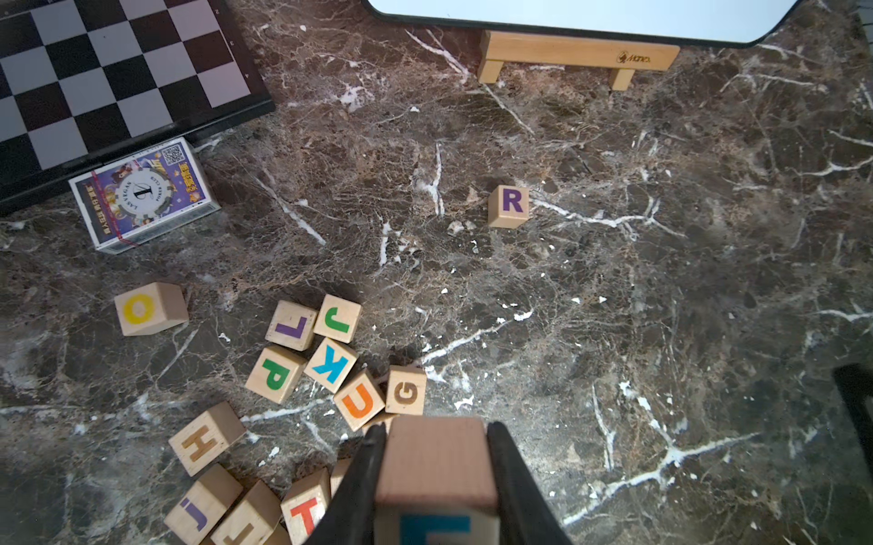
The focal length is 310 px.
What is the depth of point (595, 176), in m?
0.329
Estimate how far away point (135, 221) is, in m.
0.243
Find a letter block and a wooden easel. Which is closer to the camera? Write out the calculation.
Letter block: pixel (216, 428), depth ≈ 21.8 cm
Wooden easel: pixel (629, 57), depth ≈ 29.5 cm
Comparison: 21.8 < 29.5
Answer: letter block
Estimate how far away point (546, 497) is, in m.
0.270
